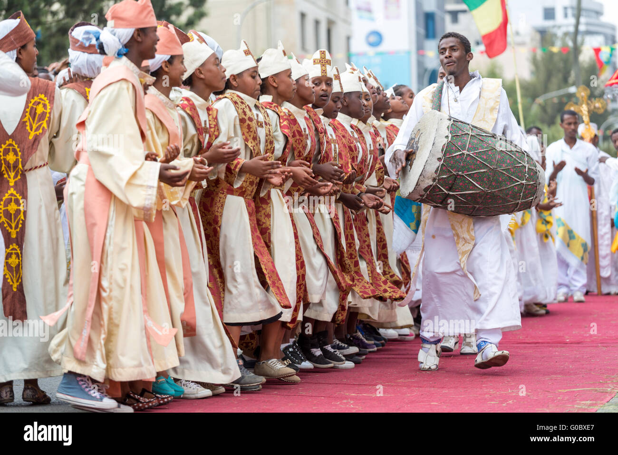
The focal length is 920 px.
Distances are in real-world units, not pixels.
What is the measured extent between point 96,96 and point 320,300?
2.53 m

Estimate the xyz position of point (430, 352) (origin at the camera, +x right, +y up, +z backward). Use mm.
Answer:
(823, -843, -6223)

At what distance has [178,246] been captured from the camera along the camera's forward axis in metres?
5.02

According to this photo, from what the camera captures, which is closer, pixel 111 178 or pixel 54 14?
pixel 111 178

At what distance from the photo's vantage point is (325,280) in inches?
254

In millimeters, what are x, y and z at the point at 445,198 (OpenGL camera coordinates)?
(882, 186, -5969)

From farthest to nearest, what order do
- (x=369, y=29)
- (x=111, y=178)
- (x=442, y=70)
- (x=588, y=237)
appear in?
(x=369, y=29) → (x=588, y=237) → (x=442, y=70) → (x=111, y=178)

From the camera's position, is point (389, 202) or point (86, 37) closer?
point (86, 37)

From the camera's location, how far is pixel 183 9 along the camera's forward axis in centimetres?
1941

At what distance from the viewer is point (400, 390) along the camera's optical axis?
17.5 feet

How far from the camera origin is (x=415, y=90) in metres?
54.1

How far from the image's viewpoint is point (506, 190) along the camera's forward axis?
19.4 feet

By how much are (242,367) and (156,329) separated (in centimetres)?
123

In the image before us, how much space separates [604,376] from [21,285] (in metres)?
3.43

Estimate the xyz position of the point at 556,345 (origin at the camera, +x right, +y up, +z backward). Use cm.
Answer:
(200, -95, -743)

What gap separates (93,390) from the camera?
450 centimetres

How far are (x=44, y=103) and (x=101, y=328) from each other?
4.61ft

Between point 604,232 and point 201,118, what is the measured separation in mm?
9123

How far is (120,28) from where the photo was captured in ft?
15.4

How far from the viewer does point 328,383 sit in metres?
5.75

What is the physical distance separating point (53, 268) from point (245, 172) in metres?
1.30

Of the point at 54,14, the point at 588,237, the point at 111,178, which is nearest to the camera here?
the point at 111,178

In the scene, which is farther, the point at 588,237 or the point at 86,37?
the point at 588,237
